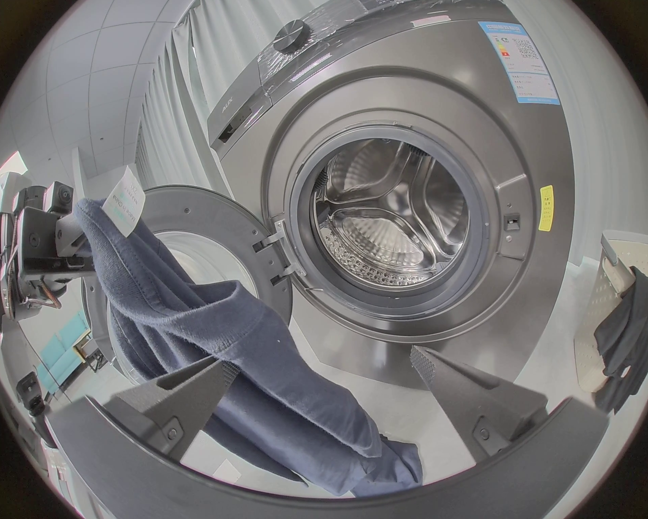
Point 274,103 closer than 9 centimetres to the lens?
Nope
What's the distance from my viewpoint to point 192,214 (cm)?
26 centimetres
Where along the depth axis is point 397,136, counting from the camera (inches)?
7 inches
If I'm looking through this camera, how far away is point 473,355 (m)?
0.25 metres
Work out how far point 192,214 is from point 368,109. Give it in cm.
32 centimetres
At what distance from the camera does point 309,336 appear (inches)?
21 inches
